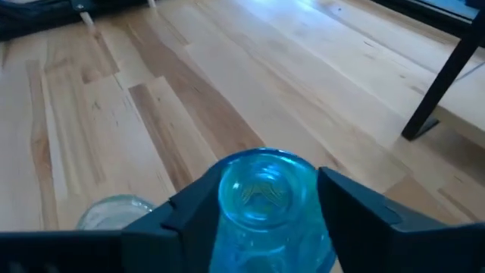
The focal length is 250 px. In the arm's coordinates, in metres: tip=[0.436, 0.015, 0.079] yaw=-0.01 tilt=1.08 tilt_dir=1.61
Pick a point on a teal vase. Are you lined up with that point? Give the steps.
Teal vase: at (267, 199)
Going straight down, the gripper lands at: (271, 179)
Gap right in the image: about -0.002 m
Gap up in the image: about -0.009 m
Image right, in the arm's axes = (cos(yaw), sin(yaw)) = (cos(-0.01), sin(-0.01)) = (1.000, -0.010)
Image up, in the arm's axes = (-sin(yaw), cos(yaw)) = (0.010, 1.000)
Move = gap right * image right + gap up * image up = -0.002 * (1.000, -0.010) + (-0.009) * (0.010, 1.000) = (-0.002, -0.009) m
New position = tip + move = (0.436, 0.015) + (-0.002, -0.009) = (0.434, 0.006) m
Length of the move = sqrt((-0.002)^2 + (-0.009)^2) = 0.009 m
Lined up (within 0.02 m)? 0.009 < 0.02, so yes
